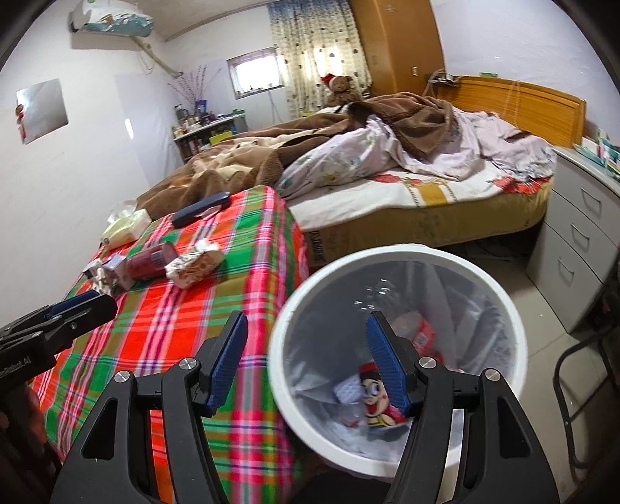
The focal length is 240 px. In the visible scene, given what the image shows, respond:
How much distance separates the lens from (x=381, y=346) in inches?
3.59

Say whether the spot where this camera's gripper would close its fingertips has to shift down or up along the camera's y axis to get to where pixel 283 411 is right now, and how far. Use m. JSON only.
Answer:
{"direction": "down", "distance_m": 0.080}

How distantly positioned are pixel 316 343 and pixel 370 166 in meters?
0.655

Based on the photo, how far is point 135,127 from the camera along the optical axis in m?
1.437

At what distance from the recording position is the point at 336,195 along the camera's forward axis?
67.6 centimetres

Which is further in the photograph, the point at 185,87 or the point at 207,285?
the point at 185,87

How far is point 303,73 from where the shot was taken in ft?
6.584

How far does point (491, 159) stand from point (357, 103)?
0.632 m

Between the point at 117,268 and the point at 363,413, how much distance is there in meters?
0.423

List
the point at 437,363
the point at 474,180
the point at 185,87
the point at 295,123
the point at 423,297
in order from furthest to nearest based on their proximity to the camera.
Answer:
the point at 185,87
the point at 295,123
the point at 474,180
the point at 423,297
the point at 437,363

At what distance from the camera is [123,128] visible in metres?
1.291

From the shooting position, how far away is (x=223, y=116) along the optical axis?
226.0cm

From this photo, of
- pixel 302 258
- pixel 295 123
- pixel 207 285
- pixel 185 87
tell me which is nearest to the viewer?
pixel 207 285

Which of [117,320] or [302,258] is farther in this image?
[302,258]

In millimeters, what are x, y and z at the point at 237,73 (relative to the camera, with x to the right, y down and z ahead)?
(-759, -2096, 2045)

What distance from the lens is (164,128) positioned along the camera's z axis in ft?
6.090

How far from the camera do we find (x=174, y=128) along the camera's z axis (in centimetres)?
201.8

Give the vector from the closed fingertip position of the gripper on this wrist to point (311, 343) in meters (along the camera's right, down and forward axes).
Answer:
(0.007, 0.058, 0.119)

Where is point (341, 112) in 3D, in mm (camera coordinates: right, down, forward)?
(362, -1405, 2001)

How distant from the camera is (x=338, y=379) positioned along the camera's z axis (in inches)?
11.18

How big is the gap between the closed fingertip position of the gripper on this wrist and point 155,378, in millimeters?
84

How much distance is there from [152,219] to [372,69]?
2.438 m

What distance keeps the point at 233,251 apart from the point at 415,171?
2.256 ft

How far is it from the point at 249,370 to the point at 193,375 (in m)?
0.141

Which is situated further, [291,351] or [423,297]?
[423,297]

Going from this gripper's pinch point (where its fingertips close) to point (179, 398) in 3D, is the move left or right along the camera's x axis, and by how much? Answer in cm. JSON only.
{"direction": "left", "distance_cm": 3.9}

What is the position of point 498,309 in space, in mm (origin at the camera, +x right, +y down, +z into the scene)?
(197, 53, 177)
